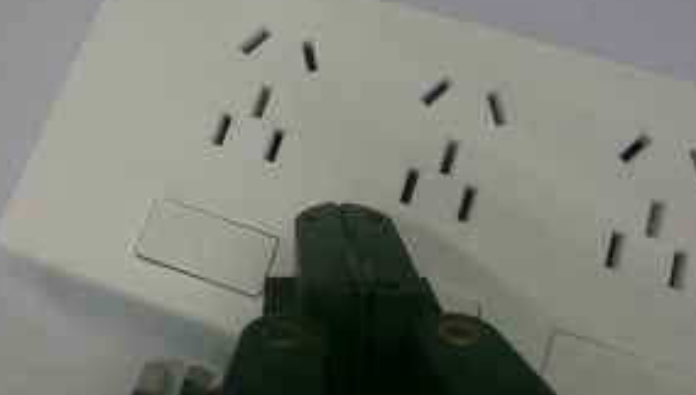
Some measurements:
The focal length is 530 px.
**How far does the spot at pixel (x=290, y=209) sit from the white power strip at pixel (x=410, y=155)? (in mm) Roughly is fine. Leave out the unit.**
29

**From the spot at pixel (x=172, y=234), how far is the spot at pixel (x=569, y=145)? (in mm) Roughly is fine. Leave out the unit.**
89

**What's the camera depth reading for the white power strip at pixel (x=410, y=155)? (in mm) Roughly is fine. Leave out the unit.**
121

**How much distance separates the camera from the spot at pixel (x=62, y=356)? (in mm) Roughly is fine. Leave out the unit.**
130

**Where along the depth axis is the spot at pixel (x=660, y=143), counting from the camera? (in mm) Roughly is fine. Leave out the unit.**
123

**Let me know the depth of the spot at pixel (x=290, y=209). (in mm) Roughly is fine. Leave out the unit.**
117

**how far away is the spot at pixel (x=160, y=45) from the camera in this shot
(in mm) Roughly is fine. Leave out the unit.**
128

